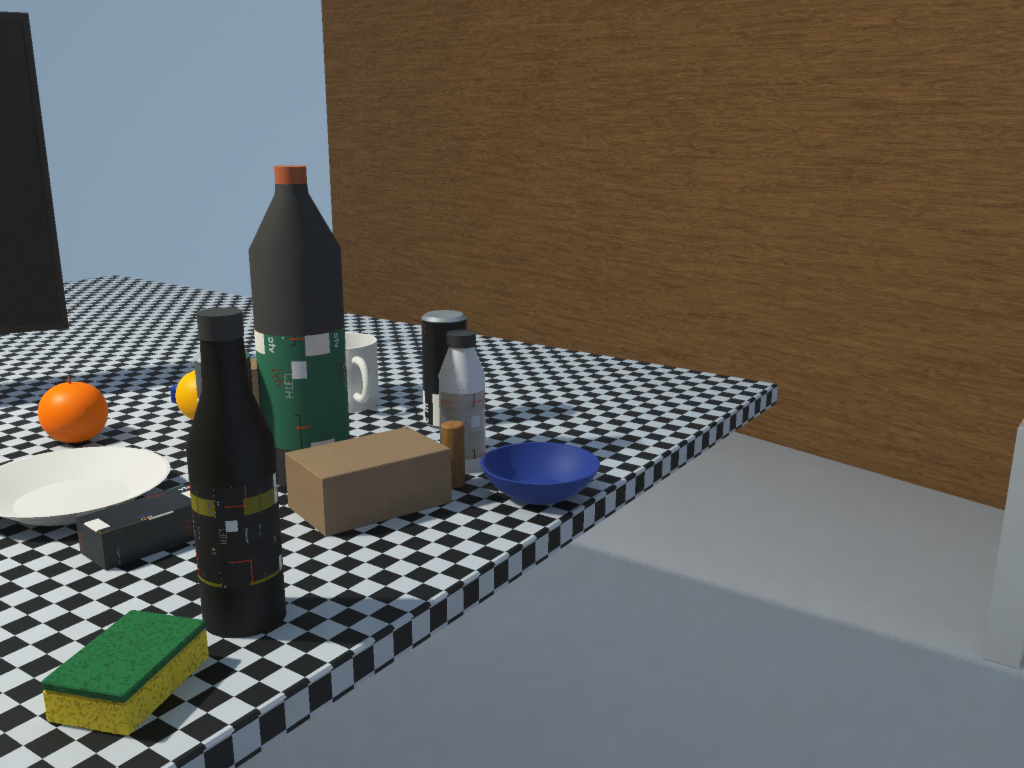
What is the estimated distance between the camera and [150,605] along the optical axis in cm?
72.5

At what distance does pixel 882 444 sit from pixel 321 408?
3.007 metres

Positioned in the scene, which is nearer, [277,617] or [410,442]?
[277,617]

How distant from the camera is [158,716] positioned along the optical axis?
0.593m

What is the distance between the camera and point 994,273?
310.1cm

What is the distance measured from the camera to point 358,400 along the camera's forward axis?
1172 mm

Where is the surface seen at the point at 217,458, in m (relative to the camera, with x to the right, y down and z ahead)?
(-0.198, 0.050, 0.643)

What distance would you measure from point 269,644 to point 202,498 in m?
0.114

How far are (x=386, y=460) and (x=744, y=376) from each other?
3.224 metres

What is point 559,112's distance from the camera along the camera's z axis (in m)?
4.415

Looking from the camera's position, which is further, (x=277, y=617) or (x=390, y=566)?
(x=390, y=566)

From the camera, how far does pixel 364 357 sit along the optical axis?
118.1 centimetres

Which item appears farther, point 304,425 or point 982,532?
point 982,532

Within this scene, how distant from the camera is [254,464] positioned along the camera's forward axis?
2.146 feet

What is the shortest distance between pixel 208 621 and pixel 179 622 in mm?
42

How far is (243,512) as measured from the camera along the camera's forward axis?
65.7 cm

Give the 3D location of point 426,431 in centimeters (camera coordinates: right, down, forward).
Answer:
(-10.0, 5.6, 112.0)
